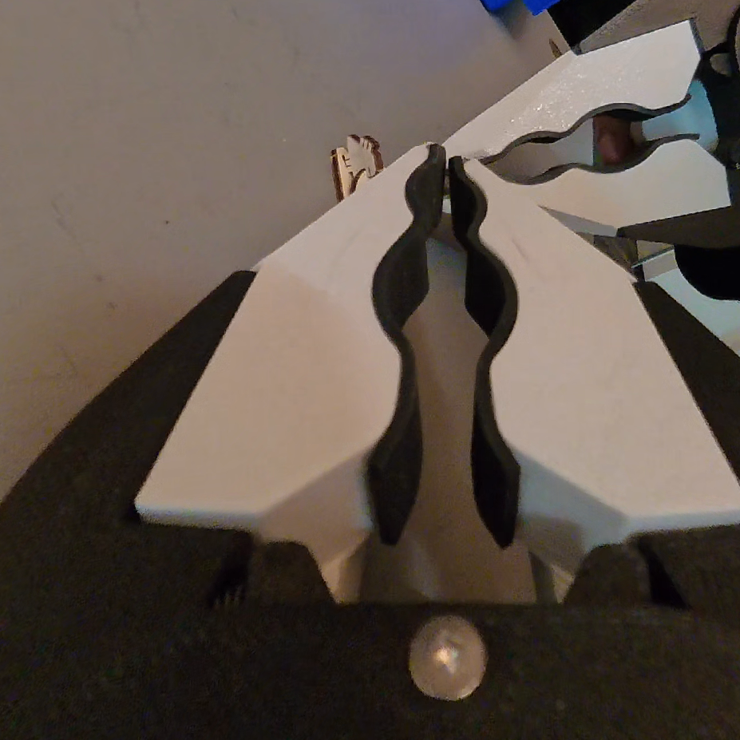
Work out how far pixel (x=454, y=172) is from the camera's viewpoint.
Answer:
0.119 metres.
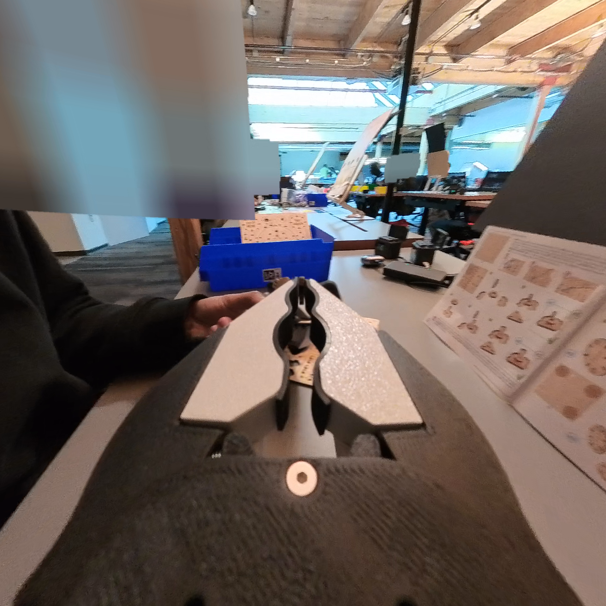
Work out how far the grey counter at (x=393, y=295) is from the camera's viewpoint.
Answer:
0.529 metres.
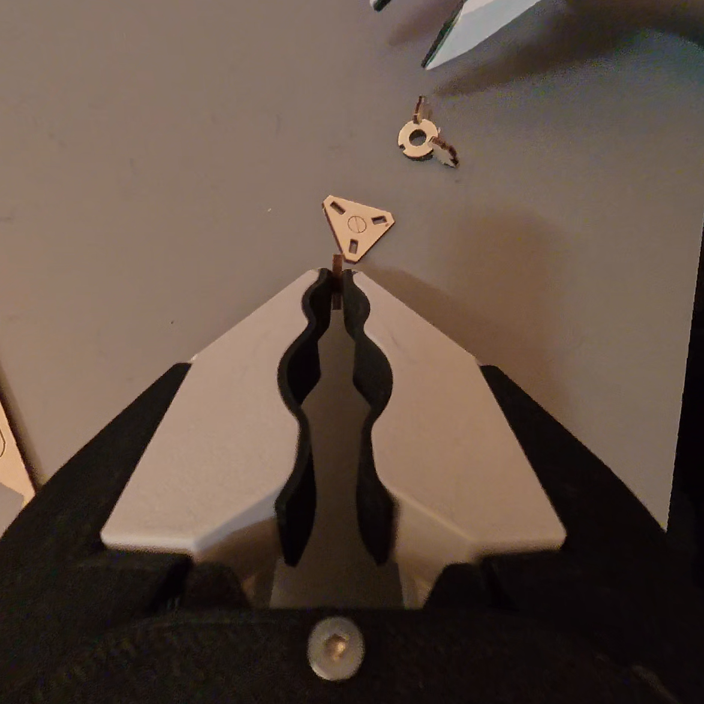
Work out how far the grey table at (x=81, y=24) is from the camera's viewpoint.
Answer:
0.183 metres.
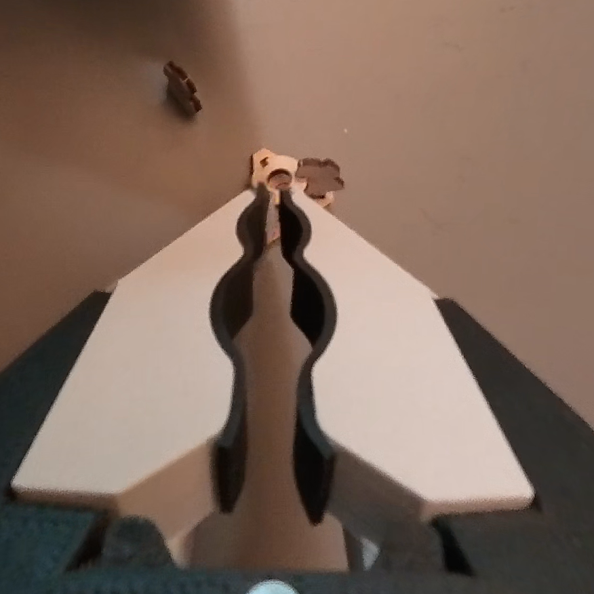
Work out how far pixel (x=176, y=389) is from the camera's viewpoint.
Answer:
0.078 metres.
